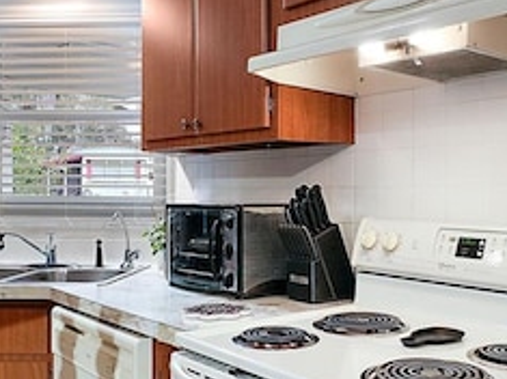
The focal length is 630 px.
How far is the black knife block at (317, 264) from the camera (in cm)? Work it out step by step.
Opposite edges: (330, 224), (330, 302)
Actual size ≈ 23.7 cm
Apparent size = 302 − 224 = 78 px
Distance = focal length × actual size / apparent size = 630 × 23.7 / 78 = 191.4 cm
